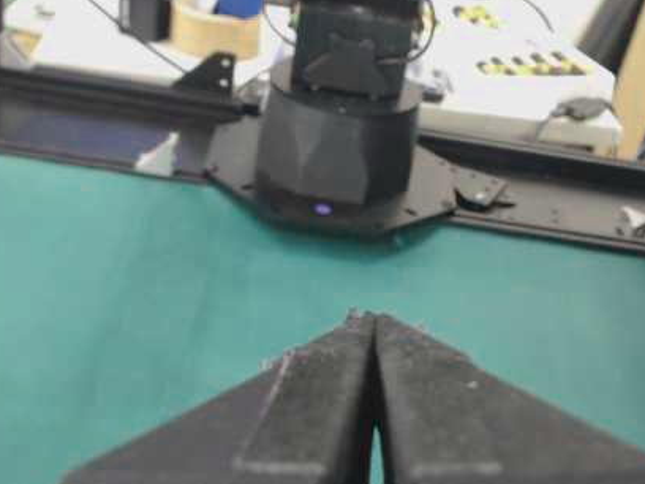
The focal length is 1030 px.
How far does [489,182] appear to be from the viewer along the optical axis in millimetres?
873

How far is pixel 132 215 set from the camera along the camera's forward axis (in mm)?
757

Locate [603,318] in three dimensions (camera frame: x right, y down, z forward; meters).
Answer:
(0.200, 0.054, 0.721)

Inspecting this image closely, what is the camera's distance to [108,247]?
713mm

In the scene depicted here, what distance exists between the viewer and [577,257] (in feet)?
2.614

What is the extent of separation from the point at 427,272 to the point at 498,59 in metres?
0.522

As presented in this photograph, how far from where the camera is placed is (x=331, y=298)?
0.697 metres

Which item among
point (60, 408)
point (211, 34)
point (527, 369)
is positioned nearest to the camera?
point (60, 408)

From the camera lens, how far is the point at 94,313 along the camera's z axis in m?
0.643

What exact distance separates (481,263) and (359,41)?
189mm

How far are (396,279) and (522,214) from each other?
167mm

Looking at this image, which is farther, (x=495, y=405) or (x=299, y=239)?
(x=299, y=239)

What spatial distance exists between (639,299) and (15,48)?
589 millimetres

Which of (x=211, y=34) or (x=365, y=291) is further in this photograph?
(x=211, y=34)

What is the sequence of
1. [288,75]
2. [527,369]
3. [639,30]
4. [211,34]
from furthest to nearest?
[639,30] → [211,34] → [288,75] → [527,369]

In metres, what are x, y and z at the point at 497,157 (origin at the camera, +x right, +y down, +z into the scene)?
(0.156, -0.076, 0.918)

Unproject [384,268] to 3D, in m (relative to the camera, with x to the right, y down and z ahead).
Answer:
(0.045, 0.019, 0.742)

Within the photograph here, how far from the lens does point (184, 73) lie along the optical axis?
0.956 m

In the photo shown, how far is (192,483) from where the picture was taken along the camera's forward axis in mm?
78

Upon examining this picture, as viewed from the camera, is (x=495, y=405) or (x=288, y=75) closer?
(x=495, y=405)

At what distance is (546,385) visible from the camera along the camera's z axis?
643 mm

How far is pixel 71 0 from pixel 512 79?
1.605 feet

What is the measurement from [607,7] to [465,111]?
1470 millimetres
